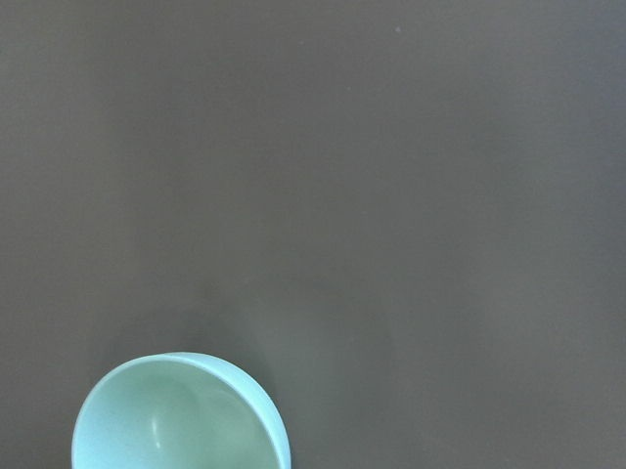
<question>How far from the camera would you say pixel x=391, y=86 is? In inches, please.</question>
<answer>10.5in</answer>
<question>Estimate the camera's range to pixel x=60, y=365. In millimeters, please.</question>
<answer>333mm</answer>
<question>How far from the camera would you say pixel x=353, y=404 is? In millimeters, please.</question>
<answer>278mm</answer>
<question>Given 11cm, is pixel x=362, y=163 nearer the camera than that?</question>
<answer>Nope</answer>
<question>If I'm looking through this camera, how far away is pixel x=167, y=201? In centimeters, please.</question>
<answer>30.5cm</answer>
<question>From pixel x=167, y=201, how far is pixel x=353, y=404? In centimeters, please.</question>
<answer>17.8cm</answer>
